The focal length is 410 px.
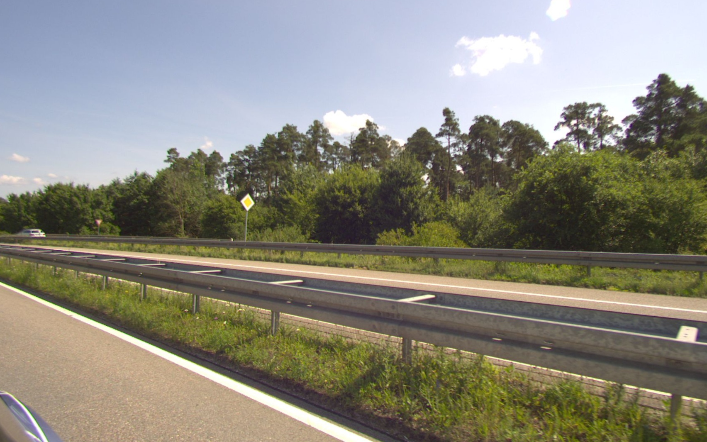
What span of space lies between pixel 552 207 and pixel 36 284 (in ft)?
92.4

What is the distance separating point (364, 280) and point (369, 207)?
2411 centimetres

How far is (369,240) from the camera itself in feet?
119

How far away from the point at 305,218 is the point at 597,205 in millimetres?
24853

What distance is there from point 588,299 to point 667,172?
3031 cm

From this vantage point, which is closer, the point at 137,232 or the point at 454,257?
the point at 454,257

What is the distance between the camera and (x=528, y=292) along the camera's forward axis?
822 centimetres

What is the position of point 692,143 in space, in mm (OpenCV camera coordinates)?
(31410, -6981, 37554)

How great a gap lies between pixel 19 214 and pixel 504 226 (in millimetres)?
80178

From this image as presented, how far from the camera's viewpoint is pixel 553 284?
9.14m

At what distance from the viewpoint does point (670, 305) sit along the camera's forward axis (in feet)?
22.1

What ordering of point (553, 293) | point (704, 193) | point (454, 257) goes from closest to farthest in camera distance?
point (553, 293), point (454, 257), point (704, 193)

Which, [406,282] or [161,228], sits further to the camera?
[161,228]

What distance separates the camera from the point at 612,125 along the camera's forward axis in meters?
56.0

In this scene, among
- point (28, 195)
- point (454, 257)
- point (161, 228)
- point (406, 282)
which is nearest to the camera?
point (406, 282)

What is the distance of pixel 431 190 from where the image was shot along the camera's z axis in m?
34.6

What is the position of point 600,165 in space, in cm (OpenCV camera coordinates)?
(1620, -355, 2675)

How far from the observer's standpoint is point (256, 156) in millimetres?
79265

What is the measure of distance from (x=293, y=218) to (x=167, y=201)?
31.6m

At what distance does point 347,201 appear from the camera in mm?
36229

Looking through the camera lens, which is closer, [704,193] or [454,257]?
[454,257]

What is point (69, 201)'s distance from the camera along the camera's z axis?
2456 inches

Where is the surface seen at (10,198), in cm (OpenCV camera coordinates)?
(-5916, -383, 7316)
